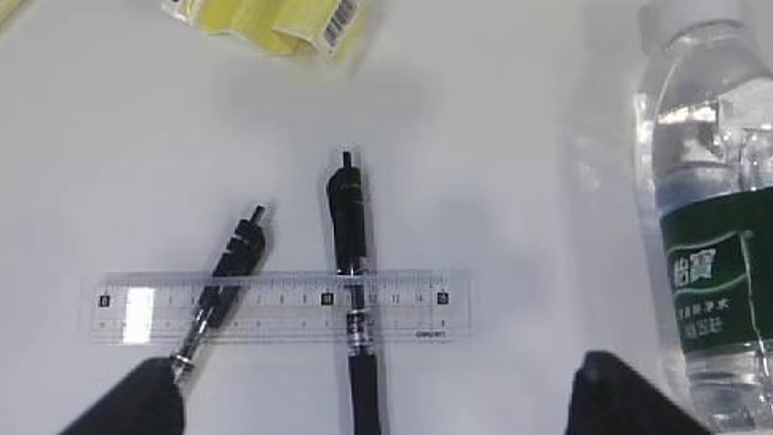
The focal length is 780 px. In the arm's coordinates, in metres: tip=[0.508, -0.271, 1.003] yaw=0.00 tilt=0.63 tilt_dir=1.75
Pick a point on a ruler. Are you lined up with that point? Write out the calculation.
Ruler: pixel (417, 306)
Where the gripper would land, going straight down: (426, 368)
Gap right in the image: about -0.004 m
Gap up in the image: about 0.027 m
Image right, in the arm's axes = (cos(yaw), sin(yaw)) = (cos(0.00), sin(0.00)) = (1.000, 0.000)
Image up, in the arm's axes = (-sin(yaw), cos(yaw)) = (0.000, 1.000)
Move = gap right * image right + gap up * image up = -0.004 * (1.000, 0.000) + 0.027 * (0.000, 1.000) = (-0.004, 0.027) m
Goal = tip + move = (0.508, -0.271) + (-0.004, 0.027) = (0.504, -0.244) m
Length of the move = sqrt((-0.004)^2 + 0.027^2) = 0.027 m
Lined up (within 0.02 m)? 0.027 >= 0.02, so no
